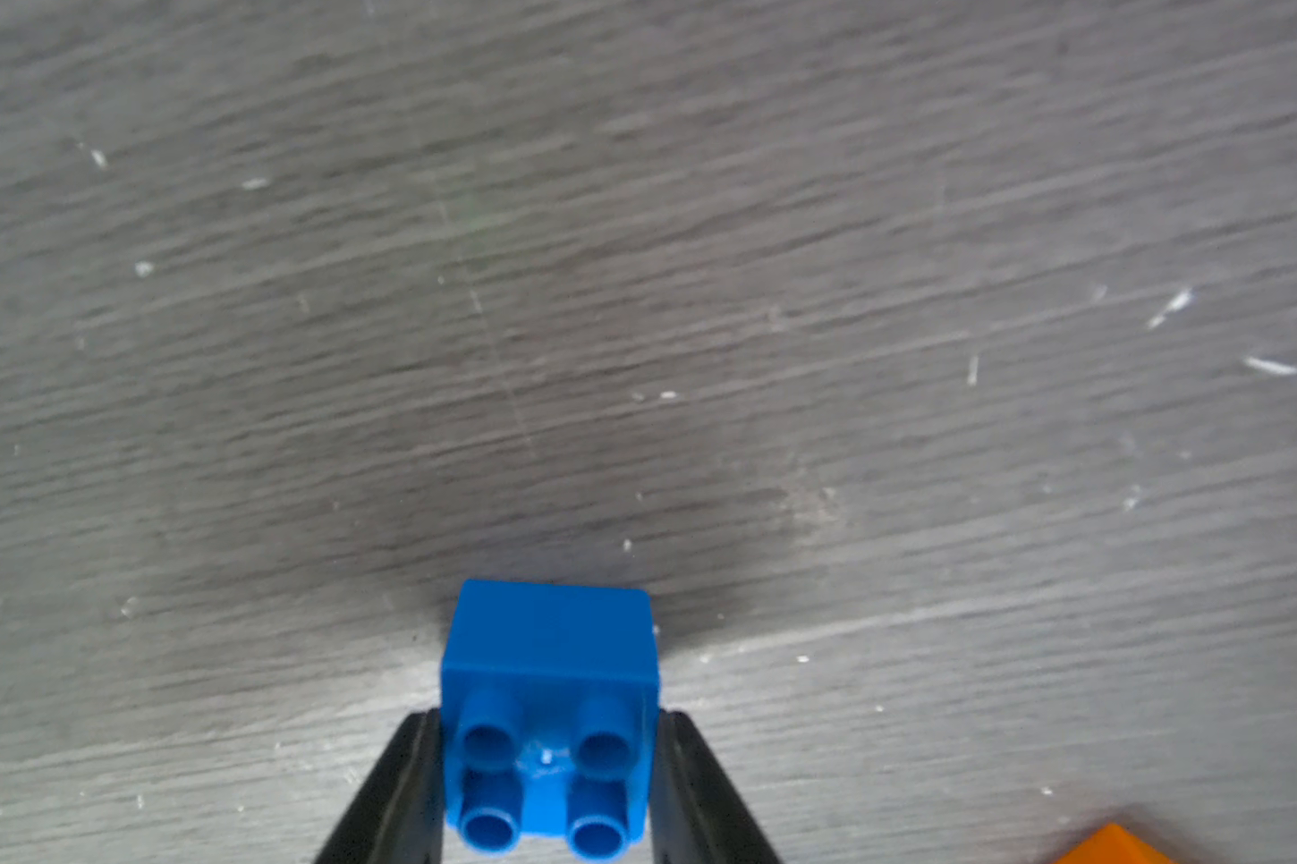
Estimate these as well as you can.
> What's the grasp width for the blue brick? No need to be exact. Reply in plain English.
Around 3 cm across.
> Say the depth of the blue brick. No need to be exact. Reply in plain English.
Close to 9 cm.
